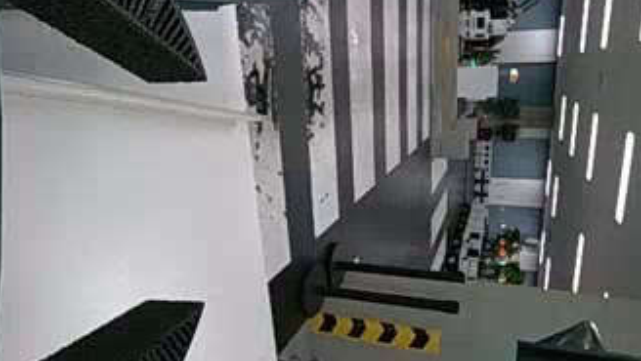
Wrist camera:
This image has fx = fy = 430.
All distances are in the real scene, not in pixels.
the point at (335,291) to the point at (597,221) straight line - 6.18 m
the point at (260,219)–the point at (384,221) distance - 2.26 m
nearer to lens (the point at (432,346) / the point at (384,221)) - The point at (432,346)
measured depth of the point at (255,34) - 1.94 m
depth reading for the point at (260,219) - 2.05 m
